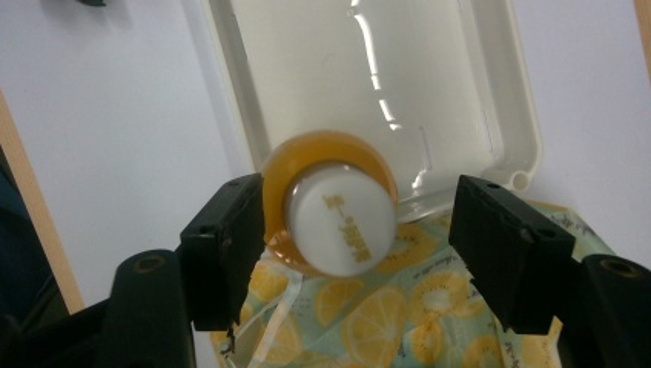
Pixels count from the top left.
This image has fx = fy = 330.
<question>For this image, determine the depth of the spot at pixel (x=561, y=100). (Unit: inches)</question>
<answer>11.1 inches</answer>
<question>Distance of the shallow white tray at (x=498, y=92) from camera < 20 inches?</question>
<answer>yes</answer>
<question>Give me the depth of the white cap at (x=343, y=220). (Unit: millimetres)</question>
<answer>120 millimetres</answer>
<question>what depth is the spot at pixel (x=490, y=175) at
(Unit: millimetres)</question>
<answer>264 millimetres</answer>
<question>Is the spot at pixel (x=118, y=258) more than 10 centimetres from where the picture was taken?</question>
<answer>yes</answer>
